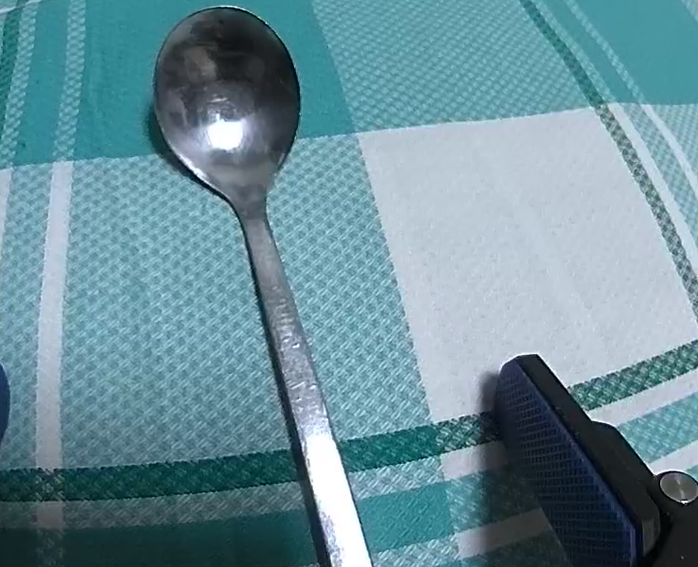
What's the depth to the steel spoon seen at (253, 216) in m? Answer: 0.130 m
How far into the scene is the spot at (355, 278), counting from the camera in m? Answer: 0.127 m
Quick one: depth of the spot at (450, 7) in m? Answer: 0.177 m
Estimate how far from the lens the spot at (497, 440) is. [m] Answer: 0.115 m
